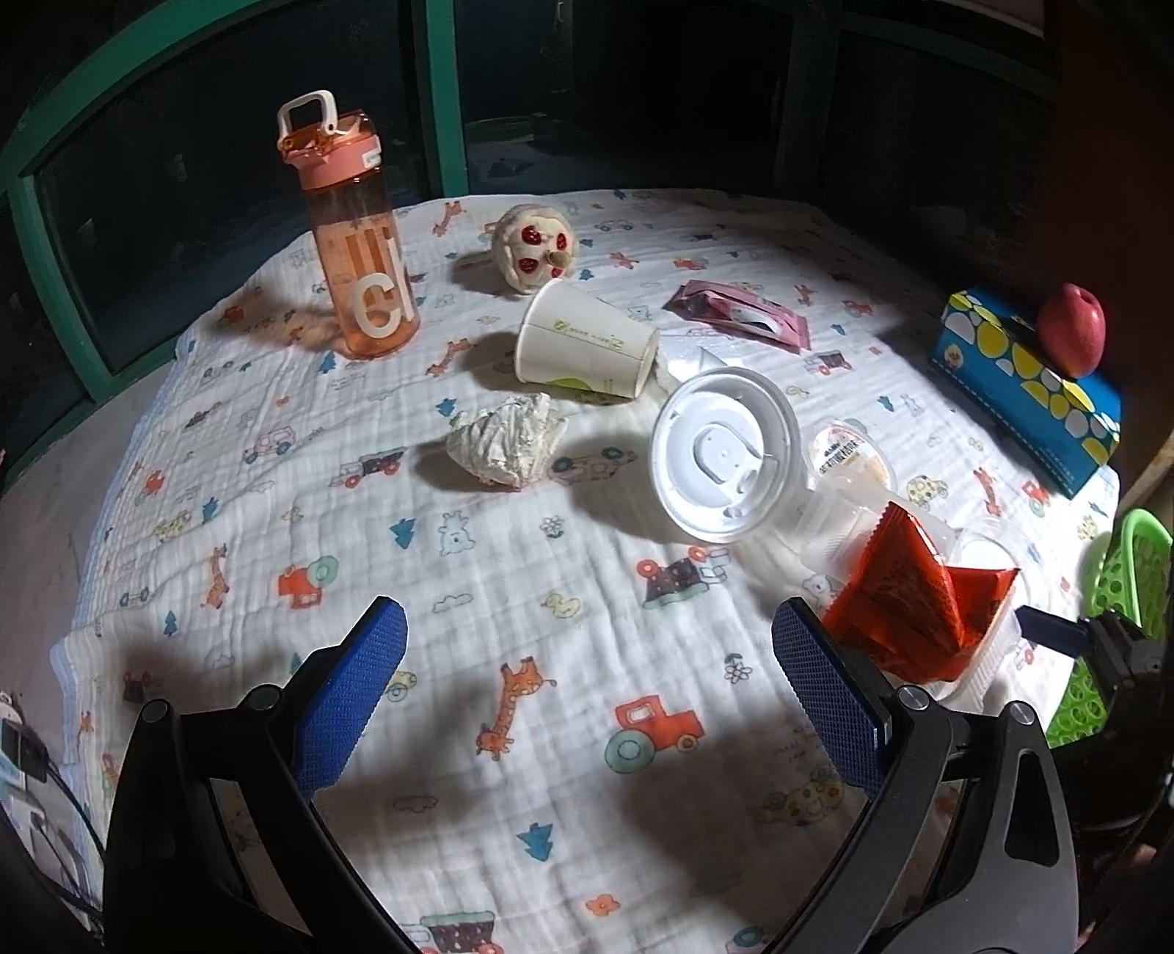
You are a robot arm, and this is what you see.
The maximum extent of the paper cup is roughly 4 in.
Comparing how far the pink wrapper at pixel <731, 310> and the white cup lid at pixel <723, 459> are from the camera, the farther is the pink wrapper.
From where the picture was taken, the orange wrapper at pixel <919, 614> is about 6 in away.
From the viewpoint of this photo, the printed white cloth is 7 in away.
